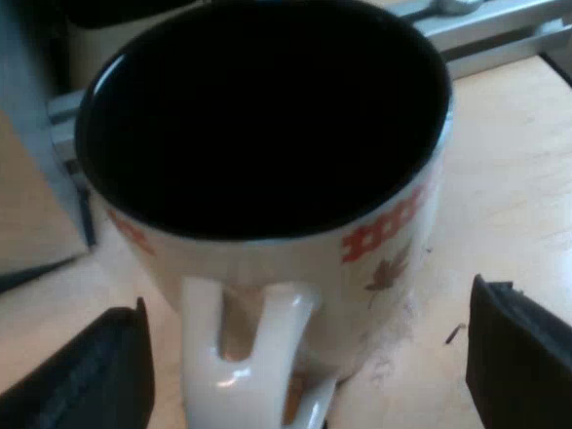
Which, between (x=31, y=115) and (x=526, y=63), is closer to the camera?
(x=31, y=115)

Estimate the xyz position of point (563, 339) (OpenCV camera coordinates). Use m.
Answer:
(0.040, 0.018, 0.085)

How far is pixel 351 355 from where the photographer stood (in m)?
0.16

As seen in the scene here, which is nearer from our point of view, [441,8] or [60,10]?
[441,8]

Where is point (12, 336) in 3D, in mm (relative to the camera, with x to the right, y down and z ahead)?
(-100, 45, 221)

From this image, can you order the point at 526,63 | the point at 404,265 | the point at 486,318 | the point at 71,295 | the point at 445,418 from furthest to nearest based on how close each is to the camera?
the point at 526,63 > the point at 71,295 > the point at 445,418 > the point at 404,265 > the point at 486,318

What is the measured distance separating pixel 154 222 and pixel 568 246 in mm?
170

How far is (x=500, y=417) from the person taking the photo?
10.1 cm

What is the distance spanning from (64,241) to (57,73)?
10.1 cm

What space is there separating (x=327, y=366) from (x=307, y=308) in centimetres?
4.4

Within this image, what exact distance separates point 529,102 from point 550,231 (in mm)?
75

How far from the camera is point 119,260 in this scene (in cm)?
23.8

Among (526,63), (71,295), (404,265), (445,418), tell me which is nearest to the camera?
(404,265)

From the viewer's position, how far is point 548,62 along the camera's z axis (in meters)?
0.29

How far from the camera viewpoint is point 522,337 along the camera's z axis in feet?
0.29

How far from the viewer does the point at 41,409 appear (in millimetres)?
73

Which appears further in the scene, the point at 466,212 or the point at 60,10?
the point at 60,10

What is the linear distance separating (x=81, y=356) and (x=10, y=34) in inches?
6.94

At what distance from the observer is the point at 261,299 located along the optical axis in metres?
0.12

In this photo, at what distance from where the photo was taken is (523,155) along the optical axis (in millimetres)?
252

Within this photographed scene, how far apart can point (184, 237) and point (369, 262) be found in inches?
1.43

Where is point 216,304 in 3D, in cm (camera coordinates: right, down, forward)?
(-1.3, 1.7, 11.4)

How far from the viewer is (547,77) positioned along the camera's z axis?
28.1 cm
